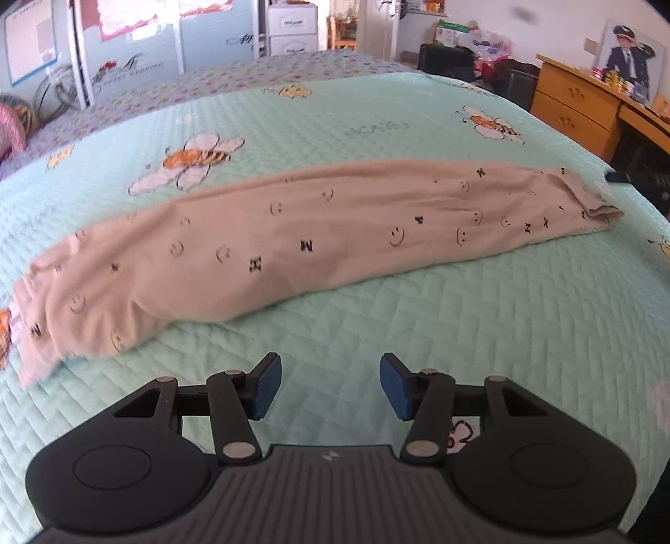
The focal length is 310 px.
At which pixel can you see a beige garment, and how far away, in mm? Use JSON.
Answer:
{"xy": [292, 238], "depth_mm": 236}

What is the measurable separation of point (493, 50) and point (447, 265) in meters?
2.022

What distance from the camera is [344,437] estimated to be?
150mm

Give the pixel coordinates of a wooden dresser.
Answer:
(578, 109)

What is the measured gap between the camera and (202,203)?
270 mm

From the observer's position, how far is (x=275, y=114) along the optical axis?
0.495 meters

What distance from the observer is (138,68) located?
141.0cm

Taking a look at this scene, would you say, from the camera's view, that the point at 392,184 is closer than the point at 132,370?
No

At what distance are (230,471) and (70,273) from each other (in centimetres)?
23.6

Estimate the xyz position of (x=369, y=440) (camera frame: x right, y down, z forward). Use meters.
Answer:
(0.021, 0.083, 0.149)

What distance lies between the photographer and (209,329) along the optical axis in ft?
0.635

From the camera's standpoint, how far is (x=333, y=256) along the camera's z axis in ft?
0.755

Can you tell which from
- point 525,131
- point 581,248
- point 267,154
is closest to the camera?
point 581,248

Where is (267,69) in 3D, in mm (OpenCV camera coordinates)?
(-218, -752, 888)

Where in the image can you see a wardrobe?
[125, 46]

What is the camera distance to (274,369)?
124mm

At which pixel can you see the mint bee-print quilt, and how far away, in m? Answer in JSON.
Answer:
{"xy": [460, 334], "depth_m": 0.193}

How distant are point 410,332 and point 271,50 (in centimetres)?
234.7

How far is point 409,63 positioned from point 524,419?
2.755 meters

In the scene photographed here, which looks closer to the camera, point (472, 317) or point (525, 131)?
point (472, 317)

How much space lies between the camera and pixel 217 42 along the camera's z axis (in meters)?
1.567
